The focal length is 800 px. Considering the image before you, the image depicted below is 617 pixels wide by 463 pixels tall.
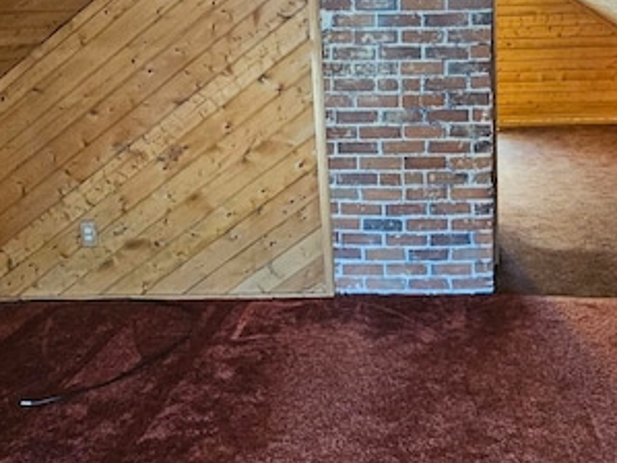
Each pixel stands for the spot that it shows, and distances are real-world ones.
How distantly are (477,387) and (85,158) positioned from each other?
6.59 feet

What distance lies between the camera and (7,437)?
2673 mm

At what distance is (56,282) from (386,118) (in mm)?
1718

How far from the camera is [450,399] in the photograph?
8.71ft

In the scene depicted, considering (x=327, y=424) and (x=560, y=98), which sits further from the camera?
(x=560, y=98)

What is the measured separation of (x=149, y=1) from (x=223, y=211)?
0.95 m

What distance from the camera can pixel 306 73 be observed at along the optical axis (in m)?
3.36

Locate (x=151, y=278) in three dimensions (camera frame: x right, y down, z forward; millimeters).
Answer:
(-707, 207, 3755)

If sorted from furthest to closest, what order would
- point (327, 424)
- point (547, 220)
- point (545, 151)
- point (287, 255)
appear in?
1. point (545, 151)
2. point (547, 220)
3. point (287, 255)
4. point (327, 424)

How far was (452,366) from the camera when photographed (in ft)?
9.43

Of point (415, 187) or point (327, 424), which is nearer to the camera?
point (327, 424)

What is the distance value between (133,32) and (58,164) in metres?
0.70

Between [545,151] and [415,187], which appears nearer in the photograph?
[415,187]

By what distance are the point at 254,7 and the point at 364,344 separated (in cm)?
145

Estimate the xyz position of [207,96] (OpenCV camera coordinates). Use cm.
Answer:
(-43, -58, 345)

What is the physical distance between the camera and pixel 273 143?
346 cm

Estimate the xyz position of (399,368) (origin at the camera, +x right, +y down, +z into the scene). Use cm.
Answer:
(33, 49, 290)

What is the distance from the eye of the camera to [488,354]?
2.95 meters

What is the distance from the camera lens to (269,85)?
134 inches

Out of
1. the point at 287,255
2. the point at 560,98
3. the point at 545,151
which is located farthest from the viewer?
the point at 560,98

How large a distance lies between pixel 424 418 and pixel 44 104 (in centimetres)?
218

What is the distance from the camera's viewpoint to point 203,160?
11.6 ft

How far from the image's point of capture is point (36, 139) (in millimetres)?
3659
